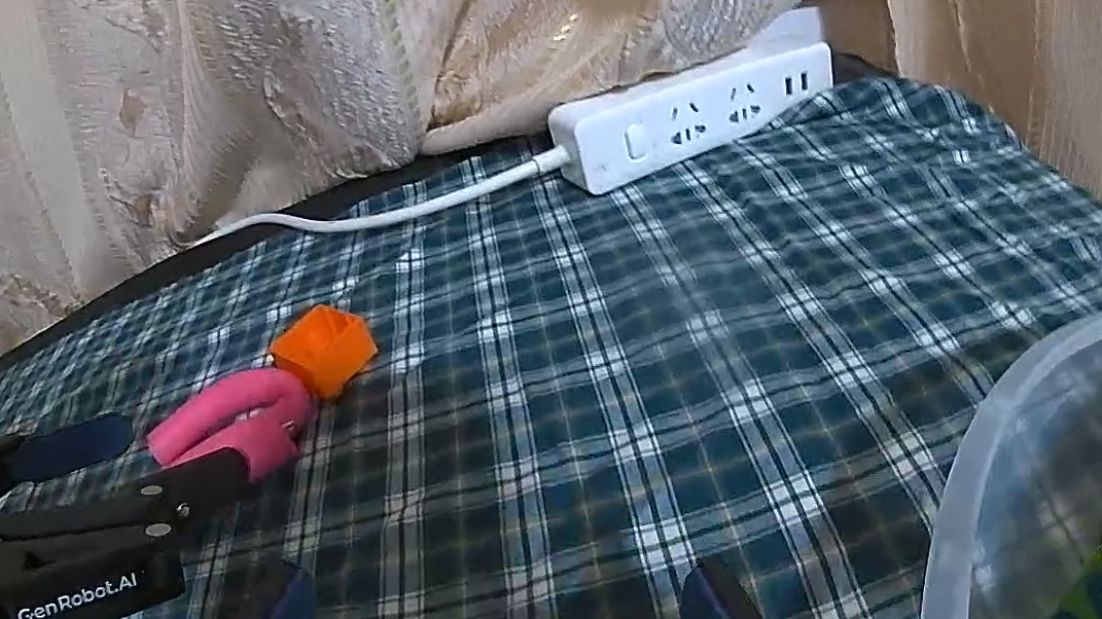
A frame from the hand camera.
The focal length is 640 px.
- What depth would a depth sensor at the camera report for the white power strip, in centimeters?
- about 30 centimetres
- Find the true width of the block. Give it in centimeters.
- about 3 centimetres
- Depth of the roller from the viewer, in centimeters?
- about 21 centimetres
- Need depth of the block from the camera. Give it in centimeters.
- about 24 centimetres
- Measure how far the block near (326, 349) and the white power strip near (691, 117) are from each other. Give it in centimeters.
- about 22 centimetres
